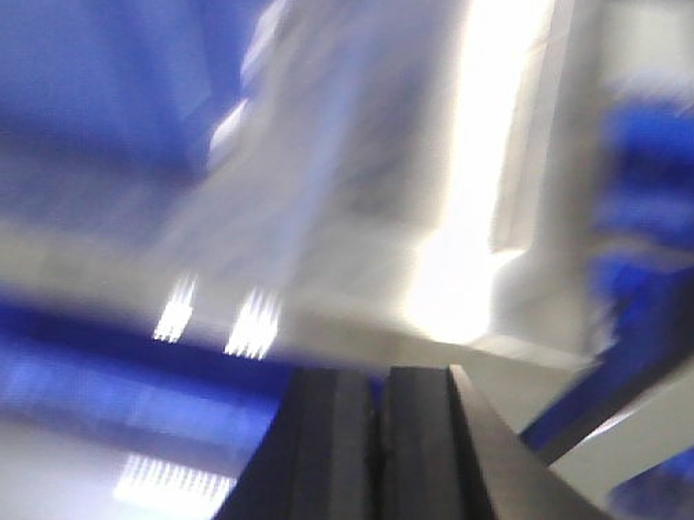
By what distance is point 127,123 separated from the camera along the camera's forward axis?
27.0 cm

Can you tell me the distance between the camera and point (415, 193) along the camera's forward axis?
276 millimetres

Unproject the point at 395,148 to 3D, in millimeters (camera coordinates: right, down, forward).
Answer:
(21, -48, 290)

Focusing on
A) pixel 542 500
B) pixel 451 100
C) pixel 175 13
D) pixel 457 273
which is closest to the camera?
pixel 542 500

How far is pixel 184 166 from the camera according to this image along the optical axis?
0.896 feet

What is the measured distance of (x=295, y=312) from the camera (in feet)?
0.874

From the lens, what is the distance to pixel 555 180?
0.888 feet

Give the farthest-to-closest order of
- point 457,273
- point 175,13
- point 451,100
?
point 451,100 → point 457,273 → point 175,13

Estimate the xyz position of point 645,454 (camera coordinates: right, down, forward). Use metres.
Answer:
(0.144, 0.094, 0.329)

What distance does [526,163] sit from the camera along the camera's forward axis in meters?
0.282

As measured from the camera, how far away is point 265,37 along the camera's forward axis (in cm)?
27.8

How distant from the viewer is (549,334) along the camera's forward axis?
244mm

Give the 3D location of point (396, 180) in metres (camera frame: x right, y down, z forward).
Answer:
(0.021, -0.033, 0.280)

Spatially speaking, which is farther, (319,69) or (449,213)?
(319,69)

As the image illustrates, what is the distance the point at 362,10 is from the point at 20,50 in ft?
0.508

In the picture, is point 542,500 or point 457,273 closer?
point 542,500

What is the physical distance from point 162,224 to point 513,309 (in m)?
0.135

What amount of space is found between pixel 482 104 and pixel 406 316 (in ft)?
0.370

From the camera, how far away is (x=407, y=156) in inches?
11.31

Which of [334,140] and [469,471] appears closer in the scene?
[469,471]

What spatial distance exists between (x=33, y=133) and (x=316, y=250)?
4.80 inches

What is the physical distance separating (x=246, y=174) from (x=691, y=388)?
19.0cm

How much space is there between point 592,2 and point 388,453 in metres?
0.285
